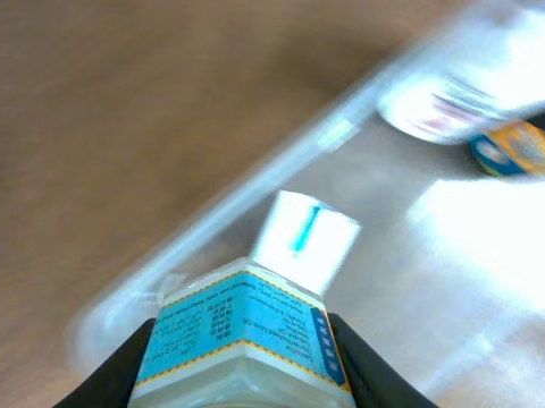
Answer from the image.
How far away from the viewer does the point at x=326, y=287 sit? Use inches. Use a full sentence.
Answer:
In camera coordinates, the point at x=326, y=287 has a depth of 10.9 inches.
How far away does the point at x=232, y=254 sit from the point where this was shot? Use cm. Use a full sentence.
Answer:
The point at x=232, y=254 appears at a camera distance of 27.1 centimeters.
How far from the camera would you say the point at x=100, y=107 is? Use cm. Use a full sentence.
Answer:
The distance between the lens and the point at x=100, y=107 is 26.5 centimeters.
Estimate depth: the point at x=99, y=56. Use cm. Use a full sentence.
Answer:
Relative to the camera, the point at x=99, y=56 sits at a depth of 26.6 centimeters.
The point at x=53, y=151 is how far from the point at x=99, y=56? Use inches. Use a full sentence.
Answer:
Going straight from the point at x=99, y=56 to the point at x=53, y=151 covers 3.1 inches.
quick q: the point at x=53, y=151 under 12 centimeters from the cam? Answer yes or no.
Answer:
No.
